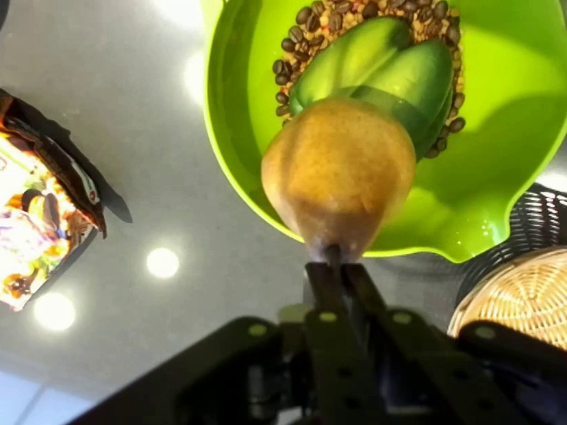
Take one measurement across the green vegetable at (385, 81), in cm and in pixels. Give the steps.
Real span ≈ 8.5 cm
Edges: (315, 57), (450, 103)
Apparent span = √((450 - 315)² + (103 - 57)²) = 143 px
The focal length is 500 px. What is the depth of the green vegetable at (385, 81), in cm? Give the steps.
Depth = focal length × real span / apparent span = 500 × 8.5 / 143 = 29.7 cm
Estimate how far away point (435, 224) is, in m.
0.307
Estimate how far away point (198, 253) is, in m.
0.417
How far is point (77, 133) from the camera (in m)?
0.383
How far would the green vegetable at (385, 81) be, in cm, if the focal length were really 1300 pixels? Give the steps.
Depth = focal length × real span / apparent span = 1300 × 8.5 / 143 = 77.3 cm
